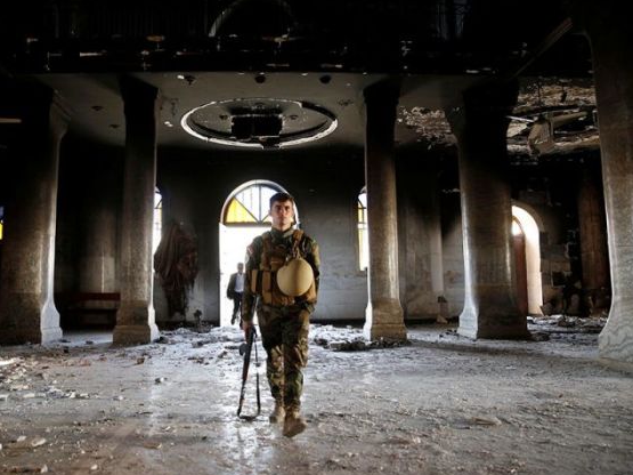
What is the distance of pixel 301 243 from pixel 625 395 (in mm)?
3360

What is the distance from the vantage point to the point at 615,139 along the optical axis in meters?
5.88

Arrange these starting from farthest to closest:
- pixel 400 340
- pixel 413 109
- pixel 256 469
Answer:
1. pixel 413 109
2. pixel 400 340
3. pixel 256 469

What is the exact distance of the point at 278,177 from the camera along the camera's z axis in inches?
563

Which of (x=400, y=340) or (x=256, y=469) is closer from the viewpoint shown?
(x=256, y=469)

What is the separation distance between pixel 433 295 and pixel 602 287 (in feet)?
18.5

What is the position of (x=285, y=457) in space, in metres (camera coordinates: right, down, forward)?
(-0.18, 1.29, 2.65)

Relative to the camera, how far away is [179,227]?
13.5 meters

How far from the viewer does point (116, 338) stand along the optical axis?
8.62m

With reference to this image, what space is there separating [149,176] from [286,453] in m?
7.73

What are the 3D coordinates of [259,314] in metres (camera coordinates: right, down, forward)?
(-0.44, 0.59, 3.45)

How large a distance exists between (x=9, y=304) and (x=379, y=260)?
755 cm

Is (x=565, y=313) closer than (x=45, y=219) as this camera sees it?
No

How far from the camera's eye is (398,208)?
48.0 feet

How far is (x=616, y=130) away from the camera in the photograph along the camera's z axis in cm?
588

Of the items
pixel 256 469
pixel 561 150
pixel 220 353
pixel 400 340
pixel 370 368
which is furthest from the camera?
pixel 561 150

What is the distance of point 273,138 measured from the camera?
12271 mm

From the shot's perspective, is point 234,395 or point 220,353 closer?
point 234,395

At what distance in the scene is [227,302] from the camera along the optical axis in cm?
1393

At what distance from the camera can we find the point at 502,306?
9720mm

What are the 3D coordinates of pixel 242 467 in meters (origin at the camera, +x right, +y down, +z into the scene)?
(-0.41, 1.27, 2.48)

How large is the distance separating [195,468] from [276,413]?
38.6 inches

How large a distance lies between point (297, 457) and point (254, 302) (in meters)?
1.25
